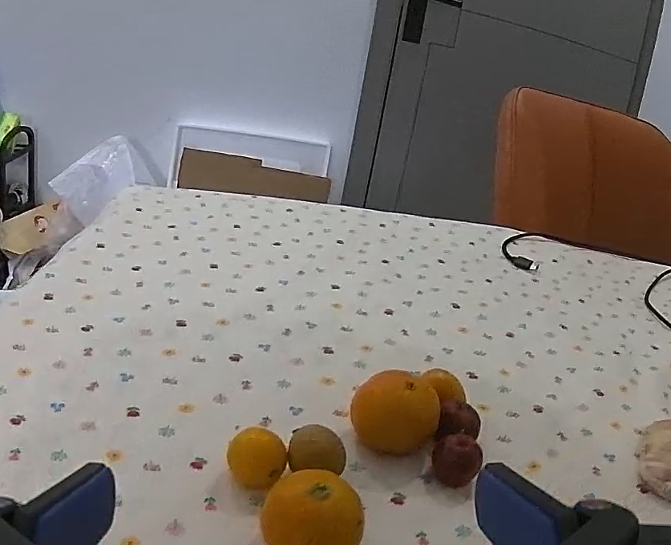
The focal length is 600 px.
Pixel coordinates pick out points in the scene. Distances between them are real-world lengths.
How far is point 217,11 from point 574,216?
4.034 feet

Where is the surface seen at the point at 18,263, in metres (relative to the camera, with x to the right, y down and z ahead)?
(-0.912, -0.043, 1.557)

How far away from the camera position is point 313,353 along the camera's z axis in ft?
1.121

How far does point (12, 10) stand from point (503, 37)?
1467mm

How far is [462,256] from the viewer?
1.737ft

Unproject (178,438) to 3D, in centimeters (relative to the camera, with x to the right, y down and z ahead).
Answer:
(-7.1, 7.4, 25.6)

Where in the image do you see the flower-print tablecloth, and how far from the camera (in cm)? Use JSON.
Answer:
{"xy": [224, 306], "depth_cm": 37.2}

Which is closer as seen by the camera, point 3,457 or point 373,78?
point 3,457

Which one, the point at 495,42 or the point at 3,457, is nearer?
the point at 3,457

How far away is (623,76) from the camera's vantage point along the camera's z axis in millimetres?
1663

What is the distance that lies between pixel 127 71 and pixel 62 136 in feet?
0.957

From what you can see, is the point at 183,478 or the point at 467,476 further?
the point at 467,476

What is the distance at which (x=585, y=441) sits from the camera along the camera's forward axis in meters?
0.306

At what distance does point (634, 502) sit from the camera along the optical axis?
0.264 m

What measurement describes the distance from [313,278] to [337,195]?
1.389m

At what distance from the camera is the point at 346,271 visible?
0.453m

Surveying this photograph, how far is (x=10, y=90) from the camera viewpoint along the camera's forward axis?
1.606 meters

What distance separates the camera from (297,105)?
5.566 feet
